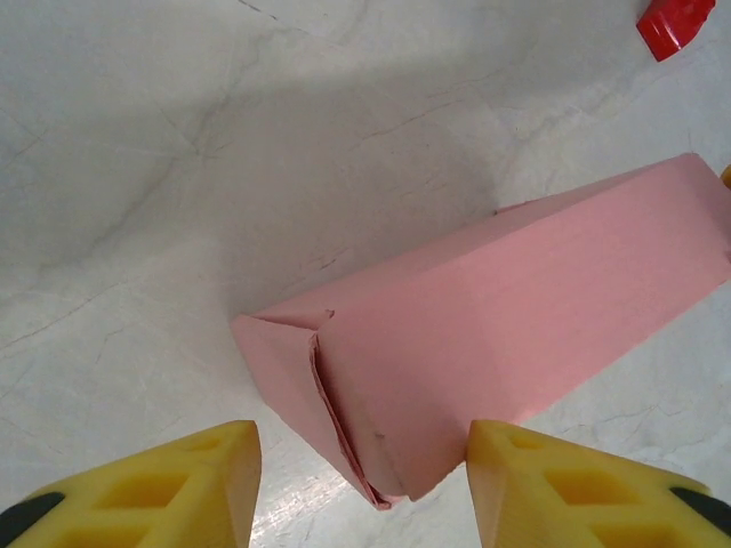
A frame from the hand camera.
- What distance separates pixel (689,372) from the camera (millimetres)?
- 323 millimetres
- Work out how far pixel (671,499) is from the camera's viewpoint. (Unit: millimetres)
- 60 millimetres
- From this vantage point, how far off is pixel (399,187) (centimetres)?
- 22 centimetres
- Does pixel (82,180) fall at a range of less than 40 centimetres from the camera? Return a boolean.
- True
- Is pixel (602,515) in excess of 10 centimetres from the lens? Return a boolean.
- False
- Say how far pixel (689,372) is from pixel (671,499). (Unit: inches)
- 13 inches
